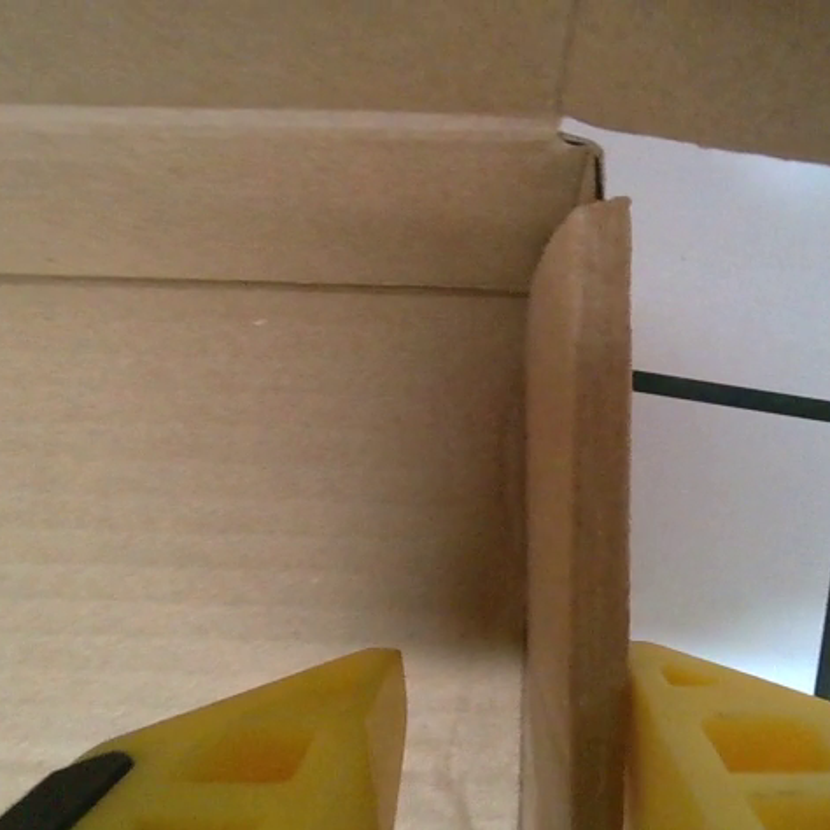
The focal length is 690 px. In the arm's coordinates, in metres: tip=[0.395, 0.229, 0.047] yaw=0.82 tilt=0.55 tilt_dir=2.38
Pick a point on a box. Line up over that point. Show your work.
Box: at (279, 263)
Where the gripper would land: (504, 637)
Gap right in the image ~ -0.039 m
Gap up in the image ~ 0.066 m
Image right, in the arm's axes = (cos(yaw), sin(yaw)) = (cos(0.82), sin(0.82)) = (0.682, 0.731)
Image up, in the arm's axes = (-sin(yaw), cos(yaw)) = (-0.731, 0.682)
Move = gap right * image right + gap up * image up = -0.039 * (0.682, 0.731) + 0.066 * (-0.731, 0.682) = (-0.075, 0.017) m
New position = tip + move = (0.395, 0.229) + (-0.075, 0.017) = (0.320, 0.246) m
Length of the move = sqrt((-0.075)**2 + 0.017**2) = 0.077 m
Lined up before the move (within 0.02 m)? 0.077 >= 0.02, so no
